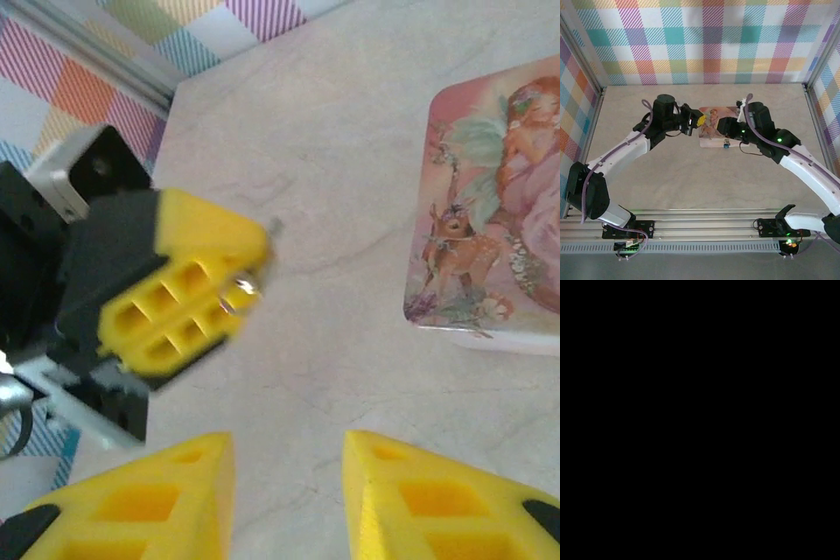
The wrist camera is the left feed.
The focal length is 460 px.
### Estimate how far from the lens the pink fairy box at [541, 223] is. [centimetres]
Approximately 26.1 cm

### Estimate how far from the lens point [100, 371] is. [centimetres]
Approximately 15.1 cm

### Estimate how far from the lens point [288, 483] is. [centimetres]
Approximately 41.8 cm

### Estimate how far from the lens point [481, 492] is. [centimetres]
Approximately 6.5 cm

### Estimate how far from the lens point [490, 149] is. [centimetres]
Approximately 29.3 cm

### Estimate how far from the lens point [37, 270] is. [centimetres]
Approximately 16.0 cm

